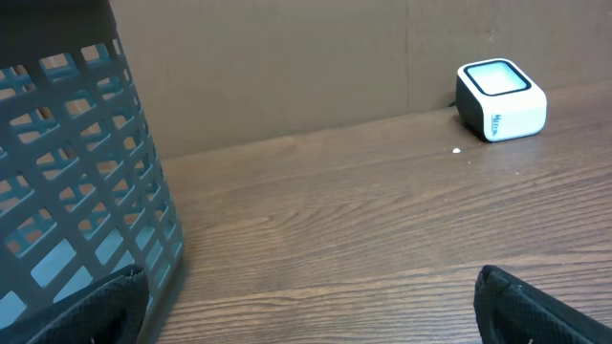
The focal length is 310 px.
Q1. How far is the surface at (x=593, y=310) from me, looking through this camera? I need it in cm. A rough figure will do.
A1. Depth: 23 cm.

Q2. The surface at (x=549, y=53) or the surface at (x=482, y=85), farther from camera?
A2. That would be the surface at (x=549, y=53).

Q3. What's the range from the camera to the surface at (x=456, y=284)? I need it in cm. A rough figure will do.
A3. Depth: 9 cm.

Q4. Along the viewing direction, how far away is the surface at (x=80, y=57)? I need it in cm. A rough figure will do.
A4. That's 20 cm.

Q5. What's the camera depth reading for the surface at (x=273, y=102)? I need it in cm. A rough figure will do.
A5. Maybe 61 cm.

